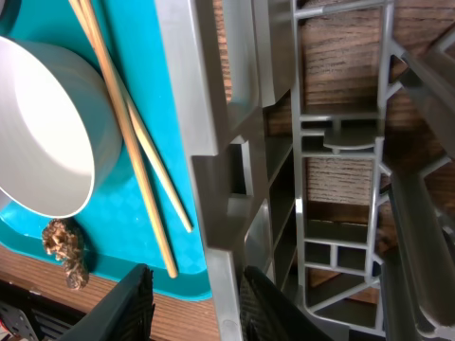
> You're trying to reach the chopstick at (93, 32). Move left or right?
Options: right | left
left
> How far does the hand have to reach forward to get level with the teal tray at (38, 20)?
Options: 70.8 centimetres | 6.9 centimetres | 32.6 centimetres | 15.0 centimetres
15.0 centimetres
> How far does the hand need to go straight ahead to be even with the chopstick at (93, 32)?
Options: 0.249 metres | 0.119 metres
0.119 metres
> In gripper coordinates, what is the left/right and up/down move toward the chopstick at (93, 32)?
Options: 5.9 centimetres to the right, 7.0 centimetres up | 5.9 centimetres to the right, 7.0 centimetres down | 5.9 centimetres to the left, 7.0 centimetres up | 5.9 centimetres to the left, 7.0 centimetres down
5.9 centimetres to the left, 7.0 centimetres up
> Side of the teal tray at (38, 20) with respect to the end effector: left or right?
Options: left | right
left
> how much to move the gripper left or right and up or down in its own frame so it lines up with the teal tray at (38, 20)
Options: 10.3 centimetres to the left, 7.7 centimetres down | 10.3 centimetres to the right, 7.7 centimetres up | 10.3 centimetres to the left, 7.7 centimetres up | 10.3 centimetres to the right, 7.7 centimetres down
10.3 centimetres to the left, 7.7 centimetres up
